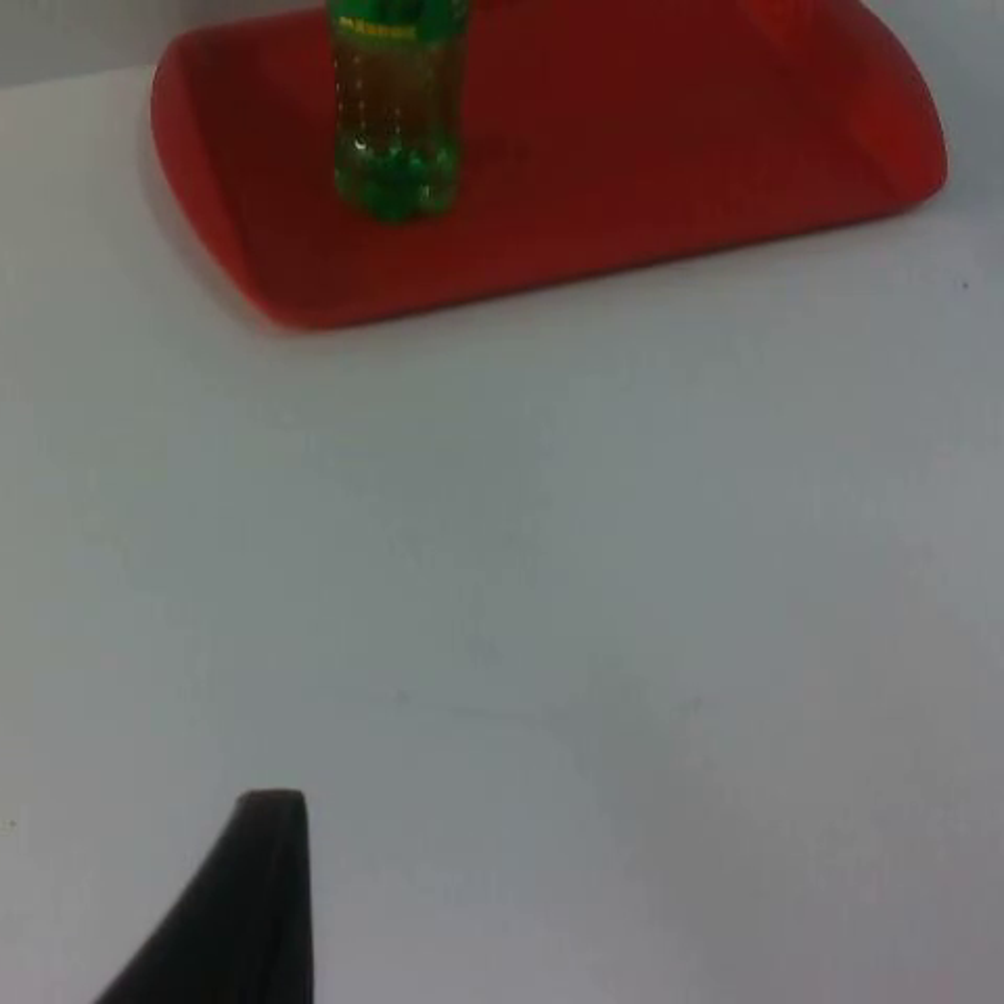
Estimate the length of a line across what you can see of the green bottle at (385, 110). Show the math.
True size ≈ 5.6 cm
Endpoints: (337, 110), (459, 110)
Apparent size = 459 - 337 = 122 px
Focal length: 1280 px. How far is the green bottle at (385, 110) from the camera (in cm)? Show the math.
Distance from the camera = focal length · true size / apparent size = 1280 · 5.6 / 122 = 58.8 cm
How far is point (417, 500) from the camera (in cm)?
51.8
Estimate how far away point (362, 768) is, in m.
0.44
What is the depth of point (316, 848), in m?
0.42
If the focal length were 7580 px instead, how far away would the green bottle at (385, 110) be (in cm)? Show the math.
Distance from the camera = focal length · true size / apparent size = 7580 · 5.6 / 122 = 347.9 cm
